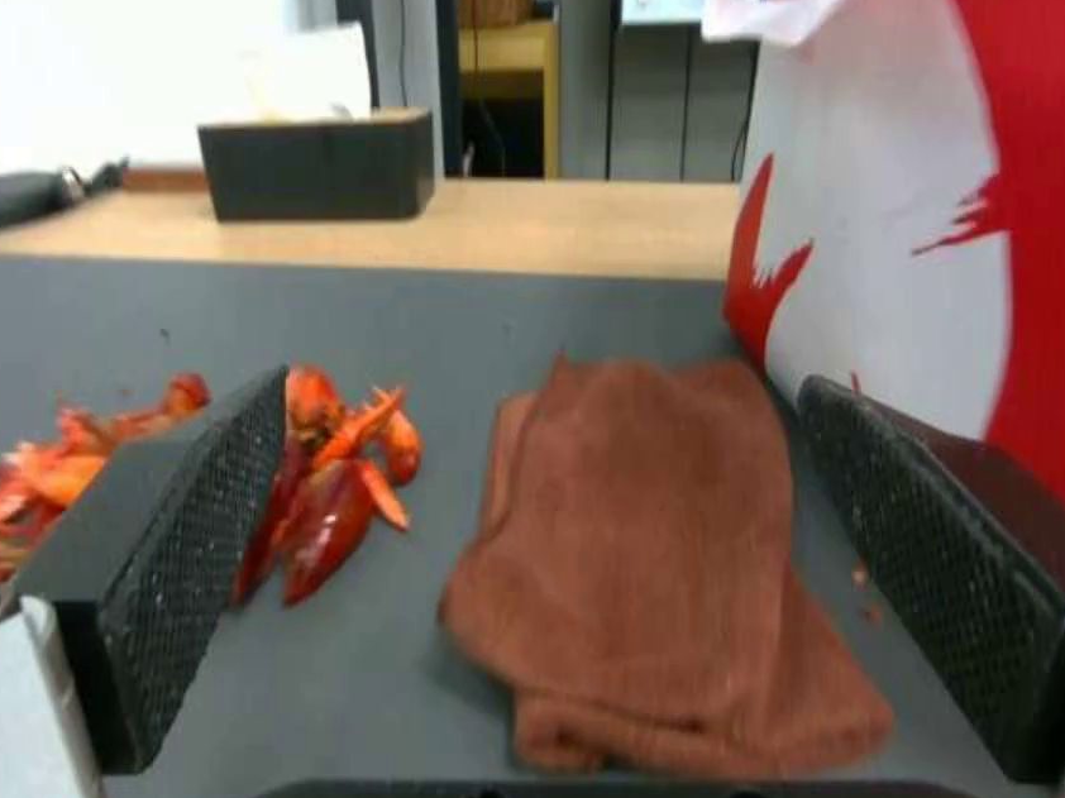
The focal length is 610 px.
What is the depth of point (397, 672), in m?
0.221
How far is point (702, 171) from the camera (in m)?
2.656
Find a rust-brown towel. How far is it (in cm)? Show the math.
Location: (624, 584)
Endpoints: (466, 652), (790, 528)
Span in pixels = √((790 − 466)² + (652 − 528)²) = 347 px
Physical span ≈ 12.8 cm
Depth = focal length × physical span / span in pixels = 610 × 12.8 / 347 = 22.5 cm
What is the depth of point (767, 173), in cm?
32.6
